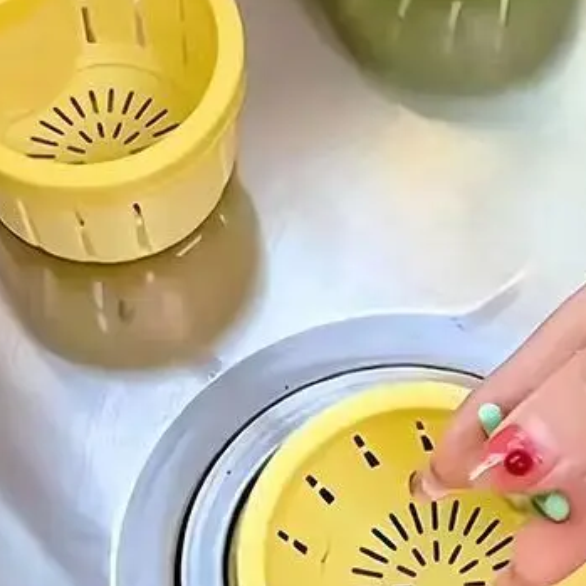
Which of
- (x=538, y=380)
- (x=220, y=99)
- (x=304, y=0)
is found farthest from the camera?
(x=304, y=0)

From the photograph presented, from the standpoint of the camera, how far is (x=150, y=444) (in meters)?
0.75

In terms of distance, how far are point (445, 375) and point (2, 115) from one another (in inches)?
7.9

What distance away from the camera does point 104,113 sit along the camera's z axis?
776 millimetres

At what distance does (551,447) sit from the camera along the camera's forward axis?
55cm

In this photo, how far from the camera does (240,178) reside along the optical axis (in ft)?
2.62

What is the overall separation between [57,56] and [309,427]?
18 cm

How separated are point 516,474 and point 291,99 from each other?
0.97 ft

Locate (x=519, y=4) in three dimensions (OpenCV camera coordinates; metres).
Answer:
(0.10, -0.12, 0.83)

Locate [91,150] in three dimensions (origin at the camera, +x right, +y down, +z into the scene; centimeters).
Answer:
(-8, -6, 77)

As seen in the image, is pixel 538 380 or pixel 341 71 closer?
pixel 538 380

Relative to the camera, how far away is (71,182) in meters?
0.70

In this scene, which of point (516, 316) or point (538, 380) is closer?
point (538, 380)

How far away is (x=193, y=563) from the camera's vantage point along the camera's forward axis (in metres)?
0.73

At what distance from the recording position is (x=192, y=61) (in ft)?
2.50

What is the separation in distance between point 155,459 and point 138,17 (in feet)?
0.57

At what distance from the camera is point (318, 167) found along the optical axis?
0.80m

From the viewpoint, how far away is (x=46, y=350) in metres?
0.77

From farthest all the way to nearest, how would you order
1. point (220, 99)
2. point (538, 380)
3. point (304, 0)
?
point (304, 0)
point (220, 99)
point (538, 380)

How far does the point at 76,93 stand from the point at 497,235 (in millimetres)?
179

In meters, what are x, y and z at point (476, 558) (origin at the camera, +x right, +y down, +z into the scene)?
(0.07, 0.10, 0.73)

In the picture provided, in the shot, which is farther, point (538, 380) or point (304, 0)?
point (304, 0)

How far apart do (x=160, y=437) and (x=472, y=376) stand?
0.12 meters
